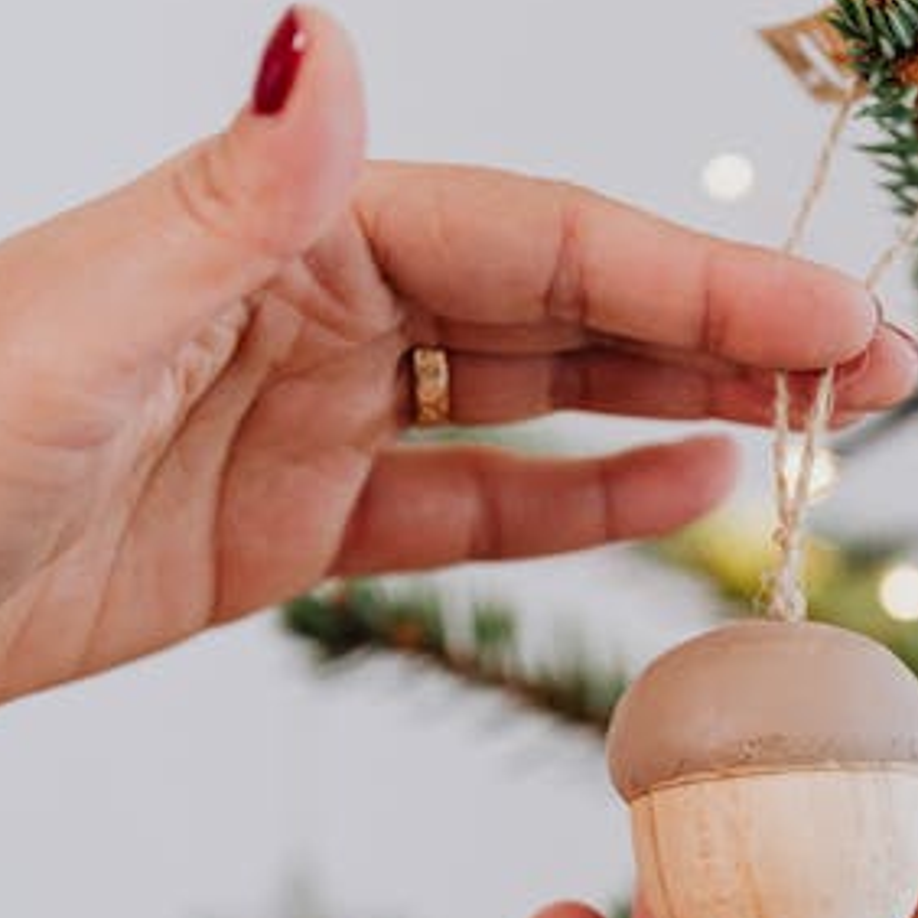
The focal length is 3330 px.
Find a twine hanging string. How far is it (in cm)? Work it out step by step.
Position in the image: (821, 402)
Edge pixels: (769, 616), (861, 96)
Size in the image = sqrt((861 - 769)^2 + (616 - 96)^2) = 528 px
Physical size ≈ 7.8 cm
Depth = focal length * physical size / size in the image = 3330 * 7.8 / 528 = 49.2 cm
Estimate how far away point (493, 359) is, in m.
0.559
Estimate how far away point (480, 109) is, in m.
0.944
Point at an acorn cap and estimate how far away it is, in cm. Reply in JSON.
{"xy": [769, 708], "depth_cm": 44.9}
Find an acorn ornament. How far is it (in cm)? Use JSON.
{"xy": [776, 802], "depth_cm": 44.8}
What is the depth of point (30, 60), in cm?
91.0
